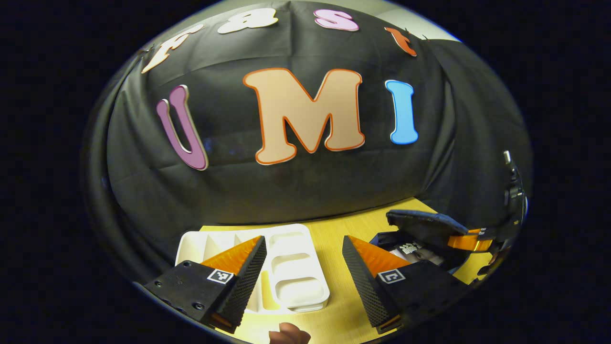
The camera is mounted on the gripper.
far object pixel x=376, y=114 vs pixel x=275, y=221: pixel x=275, y=221
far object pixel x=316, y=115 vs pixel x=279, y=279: pixel x=316, y=115
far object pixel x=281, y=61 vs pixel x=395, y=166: pixel x=395, y=166
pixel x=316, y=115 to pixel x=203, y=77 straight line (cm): 36.4
